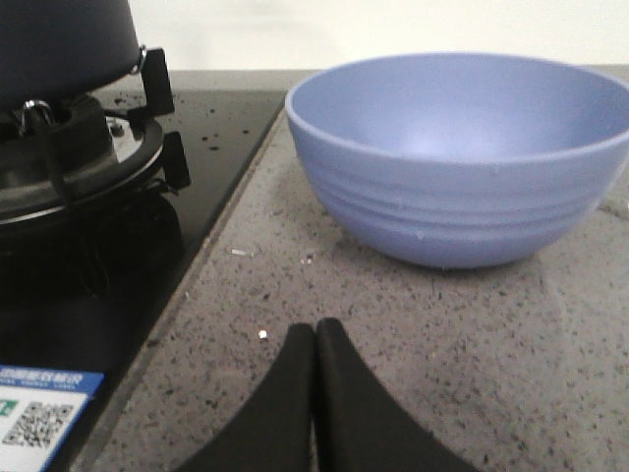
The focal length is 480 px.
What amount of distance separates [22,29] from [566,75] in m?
0.26

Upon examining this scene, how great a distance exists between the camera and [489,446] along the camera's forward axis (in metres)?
0.15

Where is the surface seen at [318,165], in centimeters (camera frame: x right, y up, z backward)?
(0.0, 2.4, -19.3)

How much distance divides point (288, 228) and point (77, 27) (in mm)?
149

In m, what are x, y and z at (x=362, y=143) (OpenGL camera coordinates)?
(0.025, 0.047, -0.272)

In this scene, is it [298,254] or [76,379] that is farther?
[298,254]

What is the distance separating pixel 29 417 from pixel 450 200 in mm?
158

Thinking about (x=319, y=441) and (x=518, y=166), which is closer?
(x=319, y=441)

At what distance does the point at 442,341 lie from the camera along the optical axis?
7.39 inches

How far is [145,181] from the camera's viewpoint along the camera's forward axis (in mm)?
304

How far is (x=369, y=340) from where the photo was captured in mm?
189

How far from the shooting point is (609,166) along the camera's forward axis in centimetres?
16.4

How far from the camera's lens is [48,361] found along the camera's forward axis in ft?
0.59

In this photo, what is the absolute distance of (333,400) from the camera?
7.9cm

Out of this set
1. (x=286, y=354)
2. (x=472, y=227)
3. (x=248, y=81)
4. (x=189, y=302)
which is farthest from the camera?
(x=248, y=81)

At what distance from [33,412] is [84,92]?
17.7cm

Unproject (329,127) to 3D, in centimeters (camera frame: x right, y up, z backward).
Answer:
(0.6, 5.2, -25.6)

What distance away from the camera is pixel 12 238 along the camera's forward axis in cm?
25.1

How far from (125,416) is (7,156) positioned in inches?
7.39

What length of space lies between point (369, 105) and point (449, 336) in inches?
5.62

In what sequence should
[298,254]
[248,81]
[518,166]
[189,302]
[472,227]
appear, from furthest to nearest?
1. [248,81]
2. [298,254]
3. [189,302]
4. [472,227]
5. [518,166]

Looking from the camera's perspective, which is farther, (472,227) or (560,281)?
(560,281)

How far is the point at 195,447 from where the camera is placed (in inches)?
6.03
